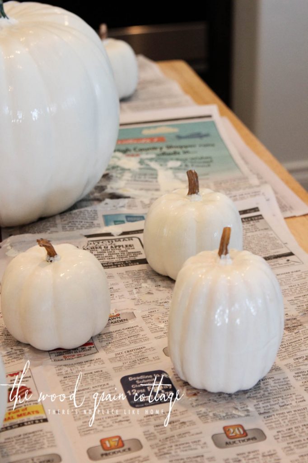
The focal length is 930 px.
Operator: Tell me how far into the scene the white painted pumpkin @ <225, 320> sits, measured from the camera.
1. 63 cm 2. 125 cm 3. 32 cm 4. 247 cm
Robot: 1. 63 cm
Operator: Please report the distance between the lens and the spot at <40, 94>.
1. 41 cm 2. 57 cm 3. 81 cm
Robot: 3. 81 cm
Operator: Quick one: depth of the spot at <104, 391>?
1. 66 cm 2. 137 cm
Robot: 1. 66 cm
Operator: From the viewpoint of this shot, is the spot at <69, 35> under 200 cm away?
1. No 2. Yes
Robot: 2. Yes
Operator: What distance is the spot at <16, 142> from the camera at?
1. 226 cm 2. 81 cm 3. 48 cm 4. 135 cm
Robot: 2. 81 cm
